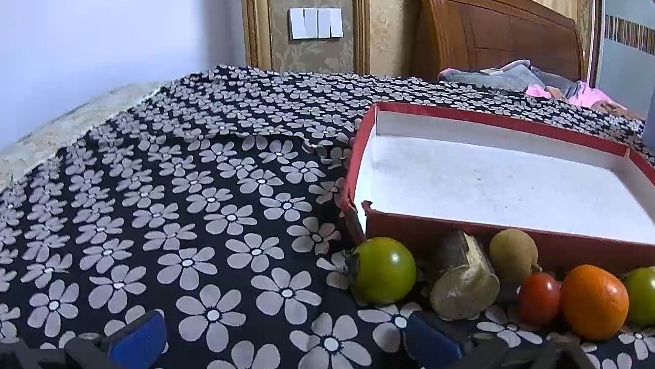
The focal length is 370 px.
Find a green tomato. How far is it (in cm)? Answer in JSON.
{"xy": [383, 272], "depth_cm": 16.4}
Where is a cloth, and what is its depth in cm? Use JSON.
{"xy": [195, 206], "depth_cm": 26.4}
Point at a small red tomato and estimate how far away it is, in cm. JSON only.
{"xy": [541, 290], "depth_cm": 14.6}
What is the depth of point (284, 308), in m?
0.167
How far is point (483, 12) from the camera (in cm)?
113.6
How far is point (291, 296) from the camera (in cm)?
17.5
